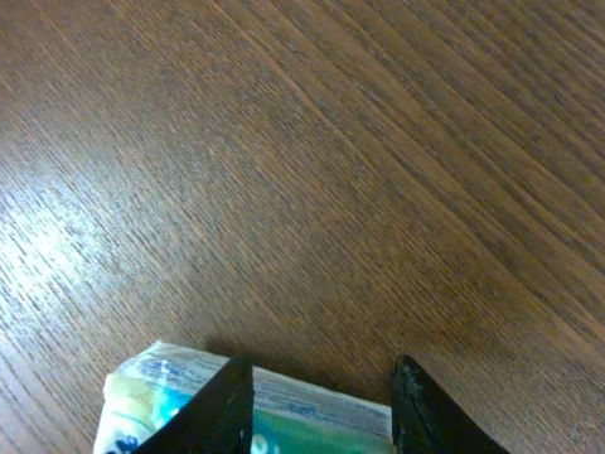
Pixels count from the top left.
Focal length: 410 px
* **point <223, 322> camera range (metres):** 0.13
* **point <419, 356> camera range (metres):** 0.12
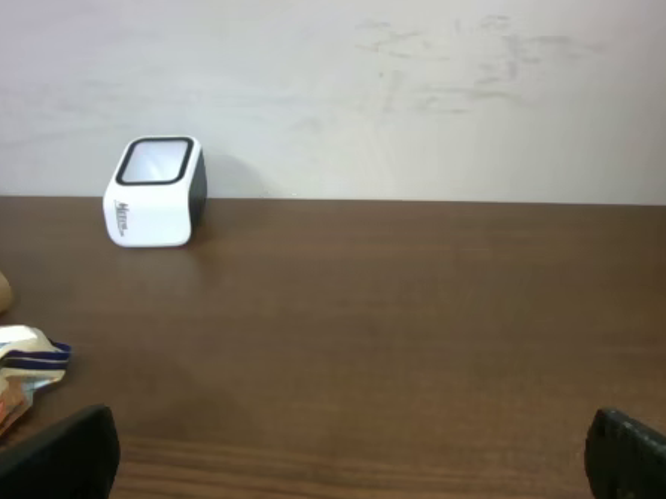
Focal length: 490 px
* **point <572, 320> camera range (metres):** 0.40
* **point <97, 466> camera range (metres):** 0.09
